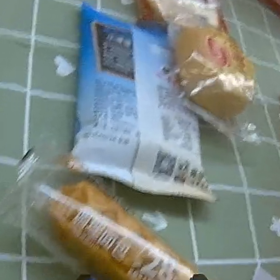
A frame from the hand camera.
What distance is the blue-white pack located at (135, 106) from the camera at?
around 23.4 cm
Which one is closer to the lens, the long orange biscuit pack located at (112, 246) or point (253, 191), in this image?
the long orange biscuit pack located at (112, 246)
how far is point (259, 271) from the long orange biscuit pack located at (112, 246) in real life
around 12.8 cm
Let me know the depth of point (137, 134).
around 22.3 cm
